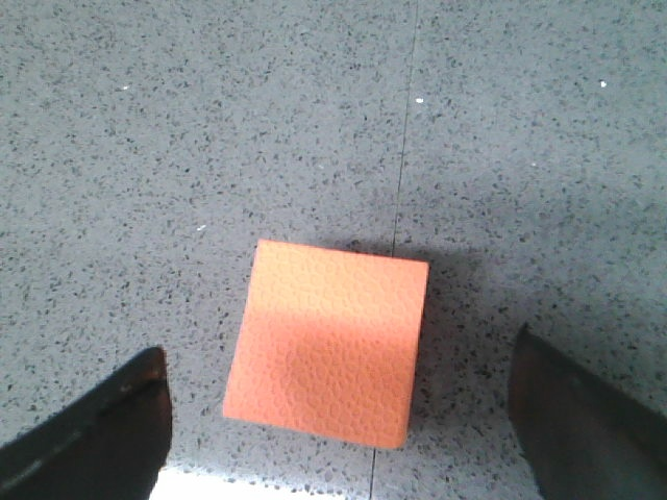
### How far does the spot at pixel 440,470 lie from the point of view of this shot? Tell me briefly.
21.1 centimeters or so.

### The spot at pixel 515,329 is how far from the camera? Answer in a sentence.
It's about 22.2 centimeters away.

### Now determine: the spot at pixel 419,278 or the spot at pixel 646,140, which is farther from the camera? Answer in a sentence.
It's the spot at pixel 646,140.

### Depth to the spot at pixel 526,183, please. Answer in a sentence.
It's roughly 24.0 centimeters from the lens.

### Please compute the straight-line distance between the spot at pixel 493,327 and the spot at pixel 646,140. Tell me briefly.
Just about 11.3 centimeters.

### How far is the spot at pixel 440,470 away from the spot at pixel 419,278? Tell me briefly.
Close to 9.1 centimeters.

